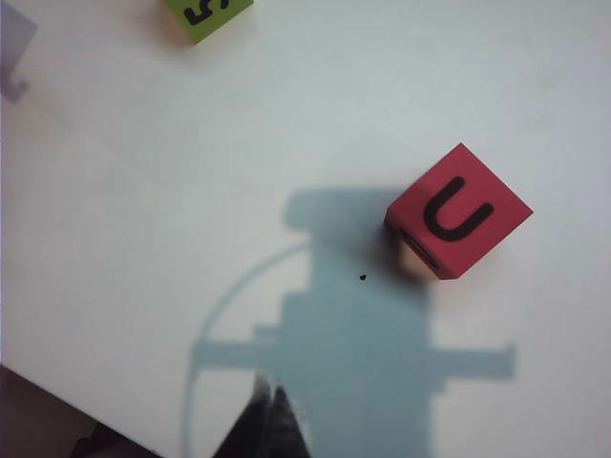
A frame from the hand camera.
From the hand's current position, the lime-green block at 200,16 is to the left.
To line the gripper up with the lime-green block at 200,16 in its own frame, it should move 0.069 m to the left and 0.050 m up.
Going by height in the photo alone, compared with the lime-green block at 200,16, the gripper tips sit lower.
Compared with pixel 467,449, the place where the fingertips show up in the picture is higher.
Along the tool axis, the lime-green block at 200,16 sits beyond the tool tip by 0.255 m.
